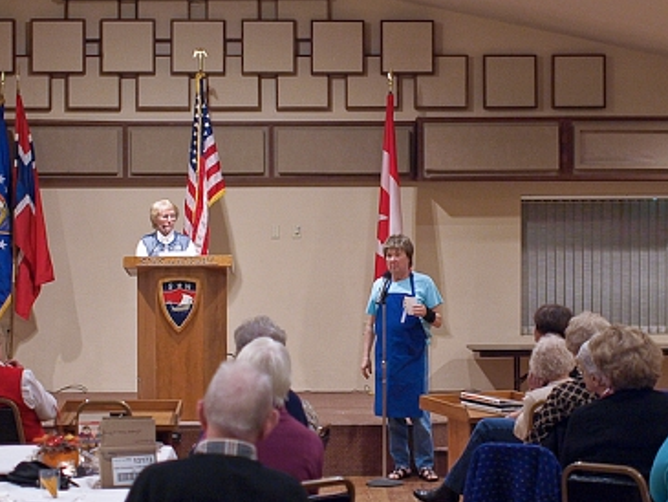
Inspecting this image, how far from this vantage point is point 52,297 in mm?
11207

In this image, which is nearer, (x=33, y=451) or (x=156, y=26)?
(x=33, y=451)

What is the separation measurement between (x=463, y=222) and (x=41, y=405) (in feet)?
18.8

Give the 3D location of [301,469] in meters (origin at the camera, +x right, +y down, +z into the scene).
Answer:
(-0.10, 0.68, 4.25)

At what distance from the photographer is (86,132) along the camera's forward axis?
1116cm

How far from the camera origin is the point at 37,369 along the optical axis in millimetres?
11120

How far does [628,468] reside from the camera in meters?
4.27

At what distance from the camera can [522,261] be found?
11139 mm

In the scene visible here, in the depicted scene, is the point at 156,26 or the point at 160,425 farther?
the point at 156,26

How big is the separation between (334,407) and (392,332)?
4.48ft

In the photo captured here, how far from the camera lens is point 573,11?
10139 mm

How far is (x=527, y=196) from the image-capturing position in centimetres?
1116

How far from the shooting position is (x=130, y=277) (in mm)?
11175

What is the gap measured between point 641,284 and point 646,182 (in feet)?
2.77

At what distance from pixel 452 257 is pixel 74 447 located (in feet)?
21.8

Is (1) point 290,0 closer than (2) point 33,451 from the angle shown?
No

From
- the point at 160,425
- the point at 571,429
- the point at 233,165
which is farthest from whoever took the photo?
the point at 233,165

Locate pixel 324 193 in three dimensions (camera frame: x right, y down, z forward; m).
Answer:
(-0.07, -0.47, 11.18)

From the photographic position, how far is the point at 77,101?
440 inches

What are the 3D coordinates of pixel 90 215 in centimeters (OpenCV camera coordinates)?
(-198, -29, 1119)

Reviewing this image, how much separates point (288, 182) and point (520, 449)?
6.69 metres

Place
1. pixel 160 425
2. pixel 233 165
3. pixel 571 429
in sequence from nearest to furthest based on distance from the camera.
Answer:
pixel 571 429
pixel 160 425
pixel 233 165

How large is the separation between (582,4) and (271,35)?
267 centimetres
